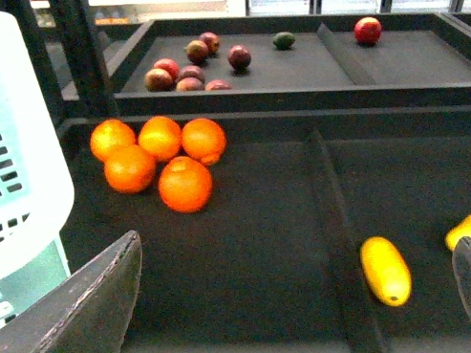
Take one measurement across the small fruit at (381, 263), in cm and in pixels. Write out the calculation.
Physical size ~ 10.8 cm
Edges: (369, 238), (402, 304)
Size in pixels = sqrt((402 - 369)**2 + (304 - 238)**2) = 74 px
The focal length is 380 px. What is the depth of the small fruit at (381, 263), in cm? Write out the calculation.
Distance = focal length * physical size / size in pixels = 380 * 10.8 / 74 = 55.5 cm
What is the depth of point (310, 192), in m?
0.74
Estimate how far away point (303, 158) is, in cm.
81.5
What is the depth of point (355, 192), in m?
0.73
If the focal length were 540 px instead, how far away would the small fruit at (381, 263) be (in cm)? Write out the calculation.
Distance = focal length * physical size / size in pixels = 540 * 10.8 / 74 = 78.8 cm
